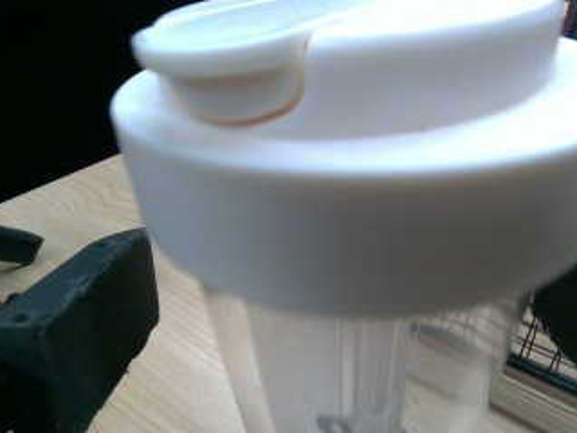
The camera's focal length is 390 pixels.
camera to the spot at pixel column 74, row 298 distance pls
A. 138 millimeters
B. 64 millimeters
B. 64 millimeters
Which one is deeper in the image, the spot at pixel column 18, row 231 or the spot at pixel column 27, row 224?
A. the spot at pixel column 18, row 231
B. the spot at pixel column 27, row 224
B. the spot at pixel column 27, row 224
Distance between the spot at pixel column 201, row 390 and the spot at pixel column 40, row 249 please
A. 364 millimeters
B. 203 millimeters
B. 203 millimeters
